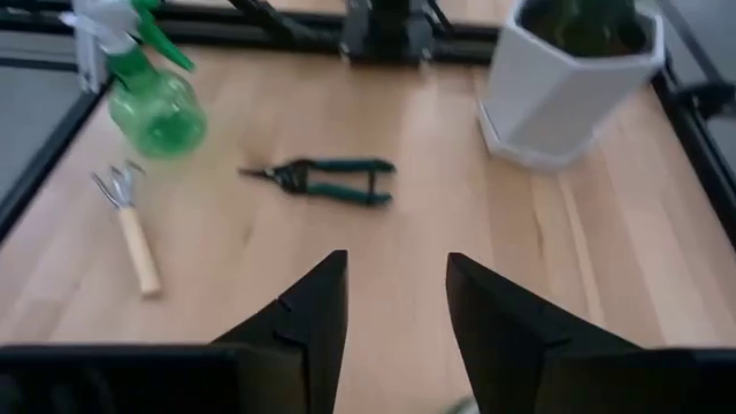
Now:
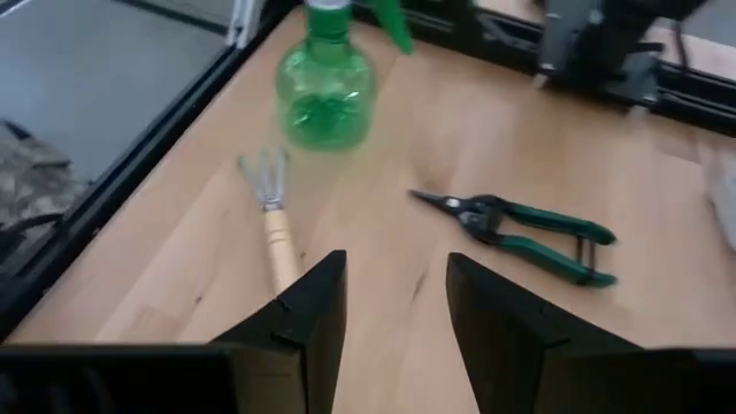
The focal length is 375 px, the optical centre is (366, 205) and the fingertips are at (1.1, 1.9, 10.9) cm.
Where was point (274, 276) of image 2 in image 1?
[131, 258]
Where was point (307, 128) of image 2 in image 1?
[156, 142]
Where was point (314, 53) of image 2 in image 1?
[127, 85]
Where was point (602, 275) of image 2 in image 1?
[379, 194]
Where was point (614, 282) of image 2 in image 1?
[391, 197]
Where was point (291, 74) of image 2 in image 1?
[122, 104]
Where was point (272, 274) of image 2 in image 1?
[130, 256]
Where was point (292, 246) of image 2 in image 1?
[142, 232]
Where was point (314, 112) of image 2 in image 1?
[160, 128]
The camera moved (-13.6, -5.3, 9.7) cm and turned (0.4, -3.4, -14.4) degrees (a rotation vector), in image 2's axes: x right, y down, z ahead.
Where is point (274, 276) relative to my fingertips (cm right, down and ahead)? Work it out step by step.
Same point in image 1: (131, 258)
Lens distortion: small
With the camera's turn undone = (131, 258) rotated by (-0.4, 3.4, 14.4) degrees = (155, 203)
Disparity in x = 155 - 274 = -119 px
Pixels from centre = 155 - 366 = -211 px
Depth = (focal length · move right - pixels from centre · move ahead) / disparity = (375 · (-13.6) - (-211) · 9.7) / (-119) = (-5100 - (-2046.7)) / (-119) = -3053.3 / (-119) = 25.7 cm
Right of the camera = (x - centre x) · depth / focal length = (274 - 366) · 25.7 / 375 = -6.3 cm
Down from the camera = (y - centre y) · depth / focal length = (276 - 205) · 25.7 / 375 = 4.9 cm
Offset = (right, down, depth) - fingertips = (-6.3, 4.9, 25.7) - (1.1, 1.9, 10.9) = (-7.4, 3.0, 14.8) cm
Between the fingers? no
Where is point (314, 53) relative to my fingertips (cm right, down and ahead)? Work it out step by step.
Same point in image 1: (127, 85)
Lens distortion: small
With the camera's turn undone = (127, 85) rotated by (-0.4, 3.4, 14.4) degrees = (193, 41)
Disparity in x = 193 - 314 = -121 px
Pixels from centre = 193 - 366 = -173 px
Depth = (focal length · move right - pixels from centre · move ahead) / disparity = (375 · (-13.6) - (-173) · 9.7) / (-121) = (-5100 - (-1678.1)) / (-121) = -3421.9 / (-121) = 28.3 cm
Right of the camera = (x - centre x) · depth / focal length = (314 - 366) · 28.3 / 375 = -3.9 cm
Down from the camera = (y - centre y) · depth / focal length = (53 - 205) · 28.3 / 375 = -11.5 cm
Offset = (right, down, depth) - fingertips = (-3.9, -11.5, 28.3) - (1.1, 1.9, 10.9) = (-5.0, -13.4, 17.4) cm
Between the fingers? no
